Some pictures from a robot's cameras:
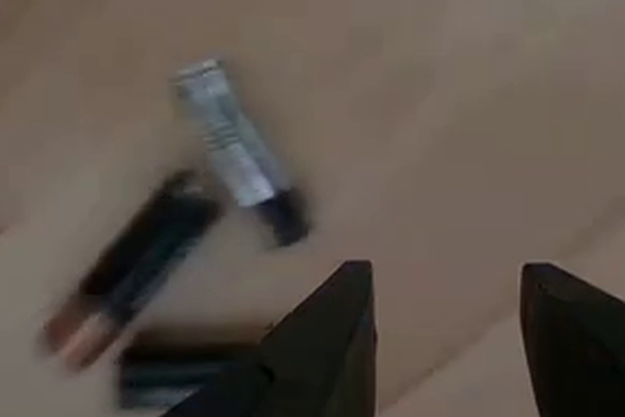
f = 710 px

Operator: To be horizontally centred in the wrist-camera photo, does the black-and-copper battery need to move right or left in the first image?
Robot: Right.
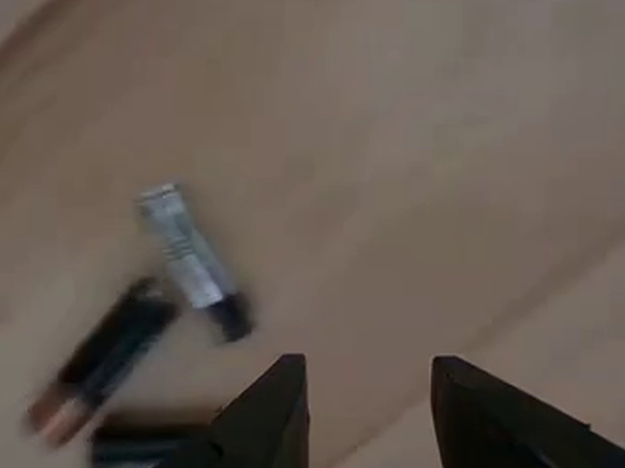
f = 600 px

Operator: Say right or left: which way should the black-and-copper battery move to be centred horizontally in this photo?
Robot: Right.
